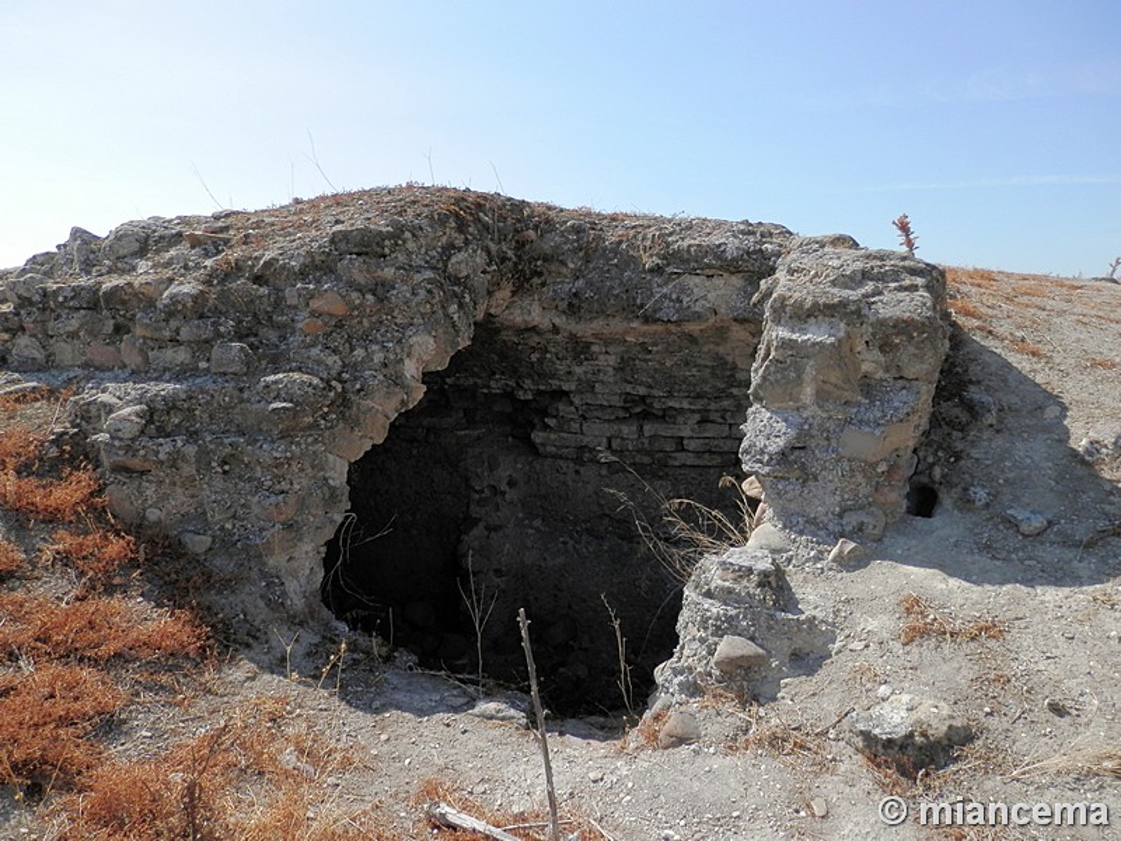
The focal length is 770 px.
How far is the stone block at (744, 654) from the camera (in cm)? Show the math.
Edge pixels: (712, 656), (769, 656)
Actual span ≈ 28.6 cm
Span in pixels = 769 - 712 = 57 px
Depth = focal length × actual span / span in pixels = 770 × 28.6 / 57 = 386.4 cm
